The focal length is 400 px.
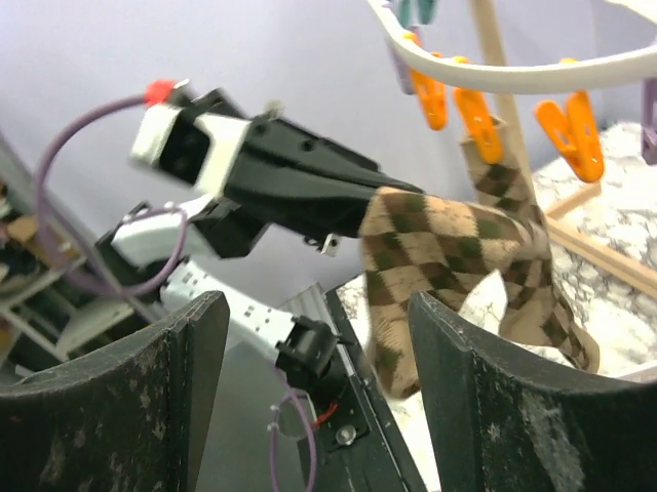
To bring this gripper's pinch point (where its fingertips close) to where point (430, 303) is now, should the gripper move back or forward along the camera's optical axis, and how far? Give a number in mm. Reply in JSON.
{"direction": "back", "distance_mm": 25}

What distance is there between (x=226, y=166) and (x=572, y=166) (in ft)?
0.71

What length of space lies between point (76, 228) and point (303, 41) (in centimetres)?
51.2

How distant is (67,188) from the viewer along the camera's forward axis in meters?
0.69

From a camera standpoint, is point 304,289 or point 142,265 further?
point 304,289

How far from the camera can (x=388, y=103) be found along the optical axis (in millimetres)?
756

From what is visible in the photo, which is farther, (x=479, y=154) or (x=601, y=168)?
(x=479, y=154)

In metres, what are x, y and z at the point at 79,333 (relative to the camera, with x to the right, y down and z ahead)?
(-1.481, 0.498, 2.339)

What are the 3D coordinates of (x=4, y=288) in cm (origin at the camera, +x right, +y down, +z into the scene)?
(-169.3, 20.5, 205.6)

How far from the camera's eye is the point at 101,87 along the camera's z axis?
63.7 centimetres

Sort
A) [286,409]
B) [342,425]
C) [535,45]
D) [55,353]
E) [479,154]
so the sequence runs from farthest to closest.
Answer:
[55,353], [535,45], [286,409], [342,425], [479,154]

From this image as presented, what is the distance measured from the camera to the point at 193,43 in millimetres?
640

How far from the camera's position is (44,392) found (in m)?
0.06

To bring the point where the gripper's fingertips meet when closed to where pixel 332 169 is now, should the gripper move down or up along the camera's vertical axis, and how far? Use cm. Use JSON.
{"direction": "up", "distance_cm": 6.8}

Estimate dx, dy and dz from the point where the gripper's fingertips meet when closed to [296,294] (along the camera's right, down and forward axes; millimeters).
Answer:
(-74, 84, 759)

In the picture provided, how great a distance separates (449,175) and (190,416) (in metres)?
0.82

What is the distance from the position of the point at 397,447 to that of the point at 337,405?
0.12m

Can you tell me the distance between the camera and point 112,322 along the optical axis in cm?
232.7

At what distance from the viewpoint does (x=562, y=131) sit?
0.24m

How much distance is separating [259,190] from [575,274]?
54.9 centimetres

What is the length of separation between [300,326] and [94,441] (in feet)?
1.70

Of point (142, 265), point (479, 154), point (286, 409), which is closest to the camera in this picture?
point (479, 154)

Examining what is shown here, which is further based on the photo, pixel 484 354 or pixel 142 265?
pixel 142 265

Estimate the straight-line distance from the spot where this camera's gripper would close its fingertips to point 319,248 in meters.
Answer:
0.15

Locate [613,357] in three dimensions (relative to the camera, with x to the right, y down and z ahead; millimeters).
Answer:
(347, 134, 490)

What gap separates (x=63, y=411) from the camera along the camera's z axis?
0.06m

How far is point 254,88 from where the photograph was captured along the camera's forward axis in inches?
27.21
